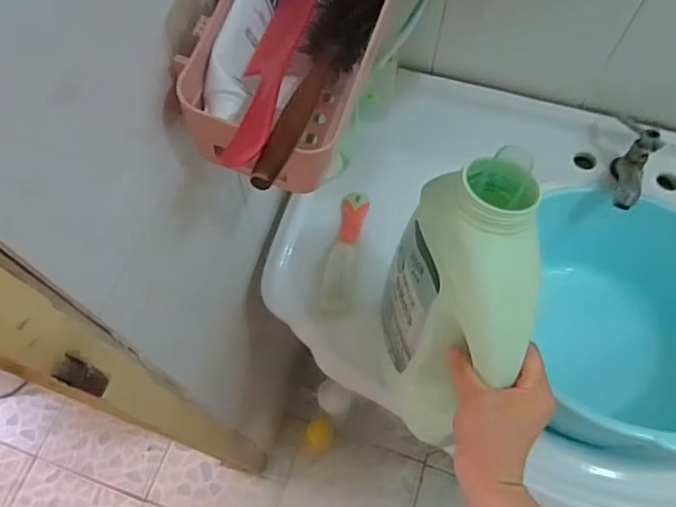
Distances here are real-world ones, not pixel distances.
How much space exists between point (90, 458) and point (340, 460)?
617mm

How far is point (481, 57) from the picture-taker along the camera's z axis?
729mm

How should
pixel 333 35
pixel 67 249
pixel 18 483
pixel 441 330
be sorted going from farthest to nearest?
pixel 18 483, pixel 441 330, pixel 333 35, pixel 67 249

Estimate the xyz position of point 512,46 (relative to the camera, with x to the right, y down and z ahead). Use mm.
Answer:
(219, -262, 700)

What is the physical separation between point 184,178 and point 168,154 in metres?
0.042

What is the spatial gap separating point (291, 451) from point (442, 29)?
1033mm

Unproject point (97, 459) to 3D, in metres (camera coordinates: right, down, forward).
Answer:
(-0.593, 0.507, 1.335)

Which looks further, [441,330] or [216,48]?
[441,330]

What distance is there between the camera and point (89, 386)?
0.376 m

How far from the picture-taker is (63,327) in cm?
35.5

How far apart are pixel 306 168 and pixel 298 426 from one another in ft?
3.516

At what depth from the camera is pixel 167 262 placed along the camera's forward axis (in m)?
0.465

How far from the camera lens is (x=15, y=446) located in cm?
136.3

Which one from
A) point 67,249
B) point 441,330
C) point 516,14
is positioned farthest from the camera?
point 516,14

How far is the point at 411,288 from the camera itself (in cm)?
46.8

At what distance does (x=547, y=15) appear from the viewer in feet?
2.131

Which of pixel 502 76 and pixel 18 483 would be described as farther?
pixel 18 483

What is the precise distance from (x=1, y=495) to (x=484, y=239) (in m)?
1.424

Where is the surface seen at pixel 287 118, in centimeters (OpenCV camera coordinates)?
(-3.2, -8.3, 33.7)

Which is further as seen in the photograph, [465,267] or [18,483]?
[18,483]

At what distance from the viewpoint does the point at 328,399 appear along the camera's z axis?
3.826 ft

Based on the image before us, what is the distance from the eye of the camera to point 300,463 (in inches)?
52.58

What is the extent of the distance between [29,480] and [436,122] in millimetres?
1289
